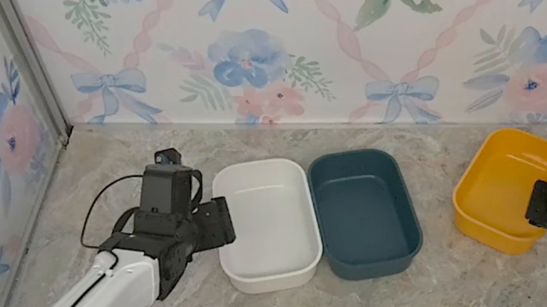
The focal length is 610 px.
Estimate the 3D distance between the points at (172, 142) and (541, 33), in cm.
72.6
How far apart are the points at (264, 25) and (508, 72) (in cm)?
47.3
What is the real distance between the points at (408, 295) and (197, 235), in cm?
37.5
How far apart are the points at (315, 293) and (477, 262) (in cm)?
28.1
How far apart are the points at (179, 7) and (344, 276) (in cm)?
54.5
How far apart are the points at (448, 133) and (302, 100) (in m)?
0.30
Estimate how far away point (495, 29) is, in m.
1.10
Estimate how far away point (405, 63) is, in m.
1.16
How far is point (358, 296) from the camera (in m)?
0.99
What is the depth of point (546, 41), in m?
1.12
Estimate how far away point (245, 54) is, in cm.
113.8
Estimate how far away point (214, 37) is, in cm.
110.4
